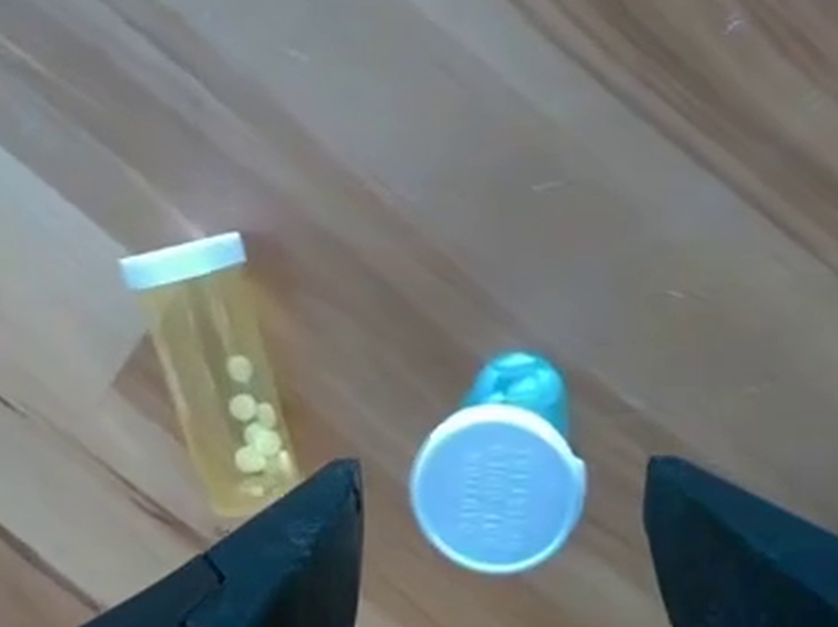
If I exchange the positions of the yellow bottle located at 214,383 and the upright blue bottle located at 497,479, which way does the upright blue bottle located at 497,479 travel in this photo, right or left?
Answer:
left
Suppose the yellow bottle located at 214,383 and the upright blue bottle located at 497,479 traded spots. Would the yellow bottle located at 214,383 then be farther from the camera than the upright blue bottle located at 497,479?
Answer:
no
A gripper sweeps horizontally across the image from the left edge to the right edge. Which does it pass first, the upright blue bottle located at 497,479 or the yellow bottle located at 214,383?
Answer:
the yellow bottle
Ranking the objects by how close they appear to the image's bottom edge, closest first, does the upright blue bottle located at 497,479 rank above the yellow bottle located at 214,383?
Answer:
yes
